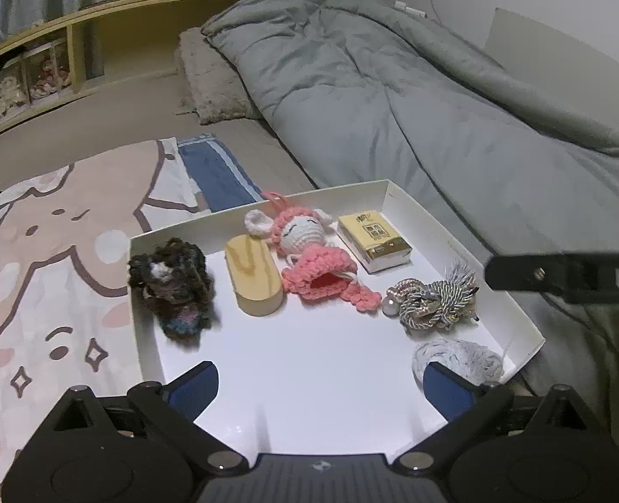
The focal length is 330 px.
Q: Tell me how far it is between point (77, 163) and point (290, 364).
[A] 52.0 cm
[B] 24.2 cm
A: [A] 52.0 cm
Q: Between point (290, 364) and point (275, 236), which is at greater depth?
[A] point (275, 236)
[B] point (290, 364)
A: [A] point (275, 236)
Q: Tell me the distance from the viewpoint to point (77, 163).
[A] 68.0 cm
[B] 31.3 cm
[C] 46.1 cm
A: [C] 46.1 cm
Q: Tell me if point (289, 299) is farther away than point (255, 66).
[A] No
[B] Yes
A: [A] No
